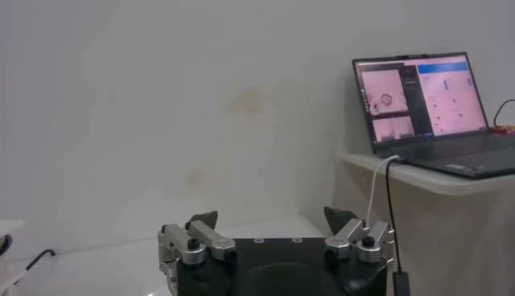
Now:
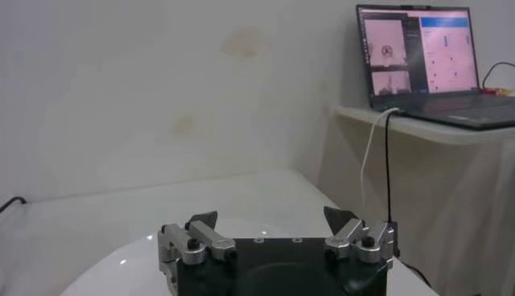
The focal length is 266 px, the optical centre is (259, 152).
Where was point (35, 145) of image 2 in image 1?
[65, 201]
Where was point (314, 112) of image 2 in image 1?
[320, 159]
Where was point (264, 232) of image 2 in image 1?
hidden
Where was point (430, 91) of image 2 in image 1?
[435, 134]
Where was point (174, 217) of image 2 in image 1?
hidden
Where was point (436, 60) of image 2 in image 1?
[438, 104]
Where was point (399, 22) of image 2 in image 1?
[396, 71]
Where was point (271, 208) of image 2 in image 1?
hidden
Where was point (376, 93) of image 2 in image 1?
[379, 140]
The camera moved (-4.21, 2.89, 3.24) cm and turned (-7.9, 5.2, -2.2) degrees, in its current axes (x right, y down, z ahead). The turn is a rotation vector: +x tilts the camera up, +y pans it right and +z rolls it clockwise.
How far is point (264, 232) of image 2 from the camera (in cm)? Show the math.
Match in image 1: hidden, so can't triangulate
Depth by eye ≈ 41.9 cm
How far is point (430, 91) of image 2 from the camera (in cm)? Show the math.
Match in image 1: (435, 134)
Lens distortion: small
Corrected for the turn = (435, 134) rotated by (7.9, -5.2, 2.2) degrees = (406, 105)
Shift in x = 406 - 430 = -24 px
Pixels from centre = 406 - 259 = 147 px
Depth = (focal length × move right - pixels from centre × move ahead) / shift = (266 × (-4.21) - 147 × 3.24) / (-24) = (-1119.86 - 476.28) / (-24) = -1596.14 / (-24) = 66.5 cm
